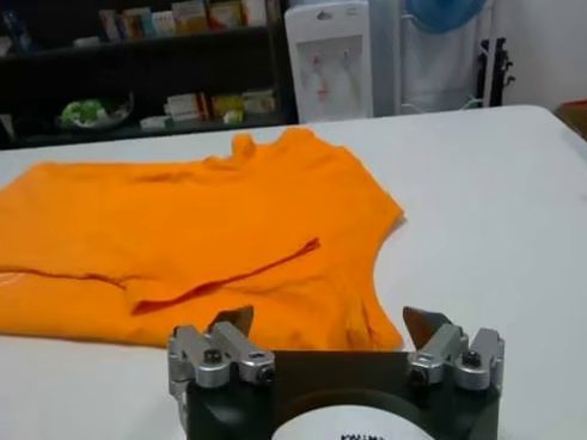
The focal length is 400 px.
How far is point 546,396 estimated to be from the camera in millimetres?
203

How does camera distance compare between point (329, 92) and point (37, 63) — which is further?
point (37, 63)

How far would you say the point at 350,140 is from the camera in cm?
53.4

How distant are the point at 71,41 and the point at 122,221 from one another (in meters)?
1.999

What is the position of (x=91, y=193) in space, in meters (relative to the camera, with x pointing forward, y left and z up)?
(0.507, 0.255, 0.034)

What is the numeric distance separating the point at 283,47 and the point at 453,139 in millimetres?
1447

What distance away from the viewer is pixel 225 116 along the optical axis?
1781 mm

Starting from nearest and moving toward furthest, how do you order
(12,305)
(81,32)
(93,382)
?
(93,382) < (12,305) < (81,32)

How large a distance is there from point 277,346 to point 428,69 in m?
1.799

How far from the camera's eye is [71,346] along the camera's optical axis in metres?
0.291

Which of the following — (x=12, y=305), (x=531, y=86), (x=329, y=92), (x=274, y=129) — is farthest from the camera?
(x=531, y=86)

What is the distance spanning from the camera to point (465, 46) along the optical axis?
1.686 m

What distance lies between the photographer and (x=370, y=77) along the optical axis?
1478mm

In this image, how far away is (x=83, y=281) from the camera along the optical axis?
0.350 metres

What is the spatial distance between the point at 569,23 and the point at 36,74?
2.514m

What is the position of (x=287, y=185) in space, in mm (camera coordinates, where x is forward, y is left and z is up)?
(442, 6, 38)

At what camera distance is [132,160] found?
0.589 m

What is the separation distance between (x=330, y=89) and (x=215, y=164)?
1.144m

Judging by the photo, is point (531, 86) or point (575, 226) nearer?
point (575, 226)

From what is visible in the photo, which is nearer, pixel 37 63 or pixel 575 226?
pixel 575 226

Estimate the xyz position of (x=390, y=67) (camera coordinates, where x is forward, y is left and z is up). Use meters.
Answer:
(1.770, -0.440, 0.689)

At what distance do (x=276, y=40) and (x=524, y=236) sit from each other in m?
1.549

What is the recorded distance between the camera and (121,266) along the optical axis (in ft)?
1.177
